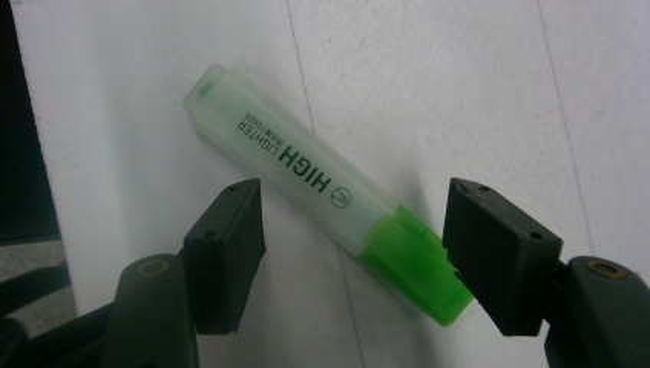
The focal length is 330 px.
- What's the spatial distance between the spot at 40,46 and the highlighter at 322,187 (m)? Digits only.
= 0.126
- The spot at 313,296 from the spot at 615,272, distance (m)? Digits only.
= 0.093
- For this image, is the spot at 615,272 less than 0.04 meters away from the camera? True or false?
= false
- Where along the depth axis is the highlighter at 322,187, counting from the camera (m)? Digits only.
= 0.114
